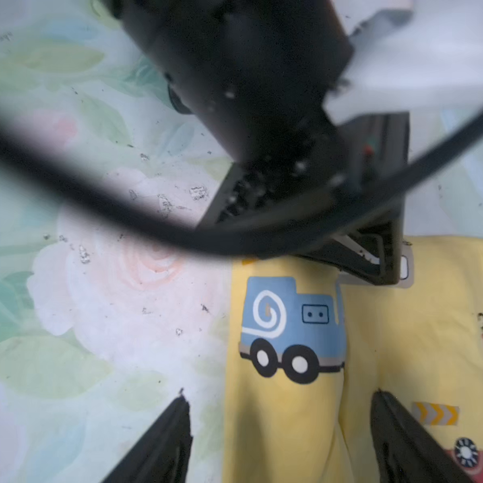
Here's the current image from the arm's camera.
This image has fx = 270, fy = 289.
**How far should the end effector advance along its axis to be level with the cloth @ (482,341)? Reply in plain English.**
To be level with the cloth @ (482,341), the gripper must still advance 0.106m.

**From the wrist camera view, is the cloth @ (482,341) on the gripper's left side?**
No.

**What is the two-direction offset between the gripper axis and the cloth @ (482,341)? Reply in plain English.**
Aligning the claw with the cloth @ (482,341) in the gripper's own frame takes 0.168m right and 0.074m down.

